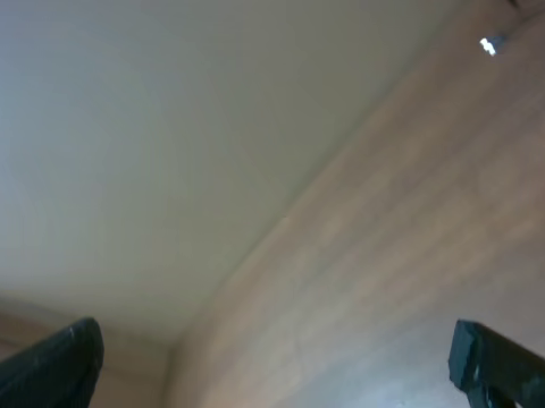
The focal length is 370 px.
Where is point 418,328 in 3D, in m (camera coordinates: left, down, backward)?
(-0.155, 0.132, -0.385)

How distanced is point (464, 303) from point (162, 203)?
2.067 ft

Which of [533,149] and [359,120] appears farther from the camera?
[359,120]

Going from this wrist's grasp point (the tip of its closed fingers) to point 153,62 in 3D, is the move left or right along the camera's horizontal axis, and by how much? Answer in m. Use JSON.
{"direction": "left", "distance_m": 0.199}

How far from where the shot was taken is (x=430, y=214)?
43.7 centimetres

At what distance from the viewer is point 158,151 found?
2.368 feet

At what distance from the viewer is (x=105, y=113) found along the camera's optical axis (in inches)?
26.44

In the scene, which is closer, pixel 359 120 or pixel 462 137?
pixel 462 137

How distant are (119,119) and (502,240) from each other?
0.631 meters

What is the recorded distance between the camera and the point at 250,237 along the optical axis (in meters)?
0.872

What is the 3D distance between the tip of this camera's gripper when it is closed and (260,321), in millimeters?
639

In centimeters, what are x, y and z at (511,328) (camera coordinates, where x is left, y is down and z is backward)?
(-20.2, 10.5, -30.3)

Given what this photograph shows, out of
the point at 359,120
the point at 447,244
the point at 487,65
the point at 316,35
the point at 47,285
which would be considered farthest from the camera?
the point at 47,285

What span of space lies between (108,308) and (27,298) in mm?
209

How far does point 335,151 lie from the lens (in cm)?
72.0

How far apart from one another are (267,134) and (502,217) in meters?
0.443

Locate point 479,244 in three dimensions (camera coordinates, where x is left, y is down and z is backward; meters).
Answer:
(-0.208, 0.040, -0.362)

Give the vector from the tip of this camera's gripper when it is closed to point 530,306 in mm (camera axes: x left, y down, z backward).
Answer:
(-211, 50, -201)

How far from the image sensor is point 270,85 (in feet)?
2.095

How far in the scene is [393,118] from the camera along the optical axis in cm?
59.3

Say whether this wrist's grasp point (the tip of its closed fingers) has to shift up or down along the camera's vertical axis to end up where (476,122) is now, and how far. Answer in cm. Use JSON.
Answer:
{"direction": "up", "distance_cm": 13.2}

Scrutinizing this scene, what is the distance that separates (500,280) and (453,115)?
23.8 centimetres

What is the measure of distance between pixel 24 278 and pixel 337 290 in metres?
0.847

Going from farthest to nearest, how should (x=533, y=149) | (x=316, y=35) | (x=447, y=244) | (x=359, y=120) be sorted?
1. (x=359, y=120)
2. (x=316, y=35)
3. (x=447, y=244)
4. (x=533, y=149)

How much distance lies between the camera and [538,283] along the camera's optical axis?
0.298 m

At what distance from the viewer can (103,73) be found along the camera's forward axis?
2.051 feet

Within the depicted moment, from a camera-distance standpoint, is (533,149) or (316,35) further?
(316,35)
